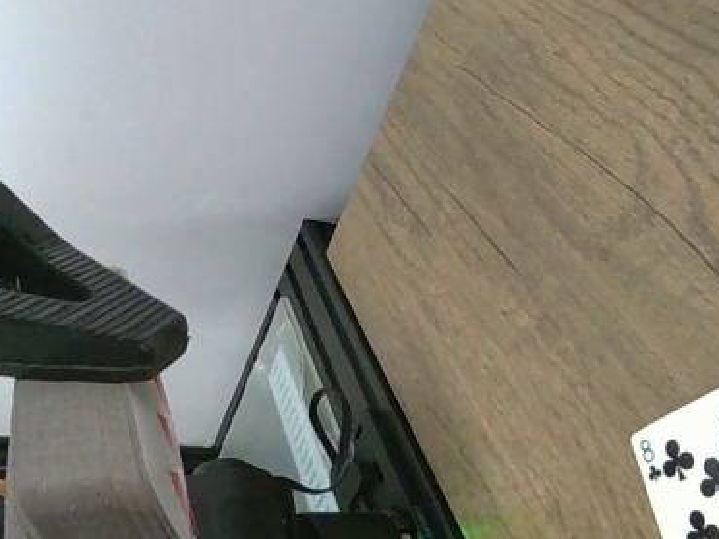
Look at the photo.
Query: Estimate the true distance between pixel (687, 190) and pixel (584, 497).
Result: 5.1 inches
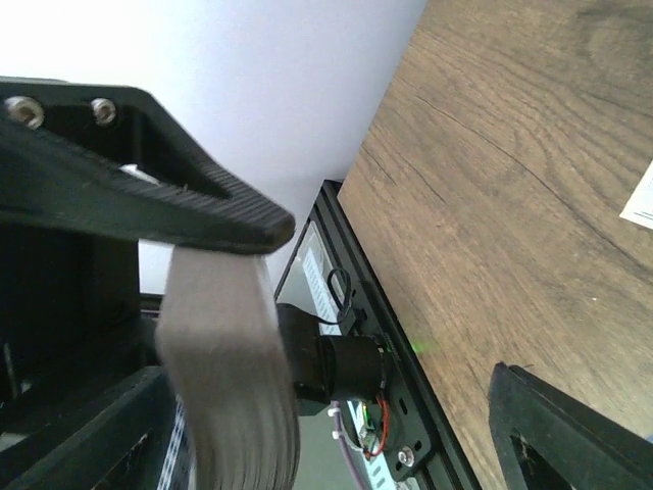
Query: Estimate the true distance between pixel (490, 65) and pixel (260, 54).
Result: 10.8 inches
